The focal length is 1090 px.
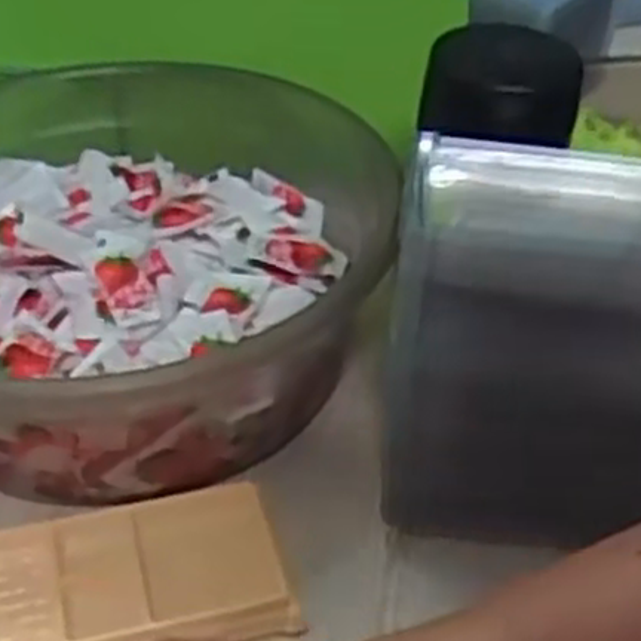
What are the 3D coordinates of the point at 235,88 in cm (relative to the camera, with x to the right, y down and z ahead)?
(-5.0, -13.6, 63.7)

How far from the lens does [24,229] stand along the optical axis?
585 millimetres

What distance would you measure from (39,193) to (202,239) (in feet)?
0.314

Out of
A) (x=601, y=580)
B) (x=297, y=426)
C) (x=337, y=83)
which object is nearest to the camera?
(x=601, y=580)

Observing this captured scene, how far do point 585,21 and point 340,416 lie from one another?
346 mm

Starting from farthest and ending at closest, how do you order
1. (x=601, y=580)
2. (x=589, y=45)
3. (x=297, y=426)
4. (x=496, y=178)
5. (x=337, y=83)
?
(x=589, y=45), (x=337, y=83), (x=297, y=426), (x=496, y=178), (x=601, y=580)

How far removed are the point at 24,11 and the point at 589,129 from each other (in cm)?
35.4

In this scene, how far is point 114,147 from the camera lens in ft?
2.197

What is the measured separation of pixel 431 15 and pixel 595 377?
218 millimetres

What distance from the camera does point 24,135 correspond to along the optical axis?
661mm

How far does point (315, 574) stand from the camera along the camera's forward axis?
484mm

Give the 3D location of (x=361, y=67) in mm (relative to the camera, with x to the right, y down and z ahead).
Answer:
(22, -136, 585)

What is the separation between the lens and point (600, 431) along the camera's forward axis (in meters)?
0.449

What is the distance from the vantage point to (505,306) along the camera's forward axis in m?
0.410

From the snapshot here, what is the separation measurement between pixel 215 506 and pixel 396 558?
0.280 ft

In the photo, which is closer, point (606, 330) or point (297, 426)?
point (606, 330)

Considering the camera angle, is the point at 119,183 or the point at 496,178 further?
the point at 119,183

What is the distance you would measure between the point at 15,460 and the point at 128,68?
274 millimetres

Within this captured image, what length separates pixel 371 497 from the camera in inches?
20.24

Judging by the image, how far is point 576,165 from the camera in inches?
17.94

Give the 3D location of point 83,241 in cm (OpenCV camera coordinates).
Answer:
(-12.9, -4.3, 59.4)

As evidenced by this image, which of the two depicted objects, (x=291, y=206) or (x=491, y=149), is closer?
(x=491, y=149)

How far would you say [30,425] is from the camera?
1.471 ft
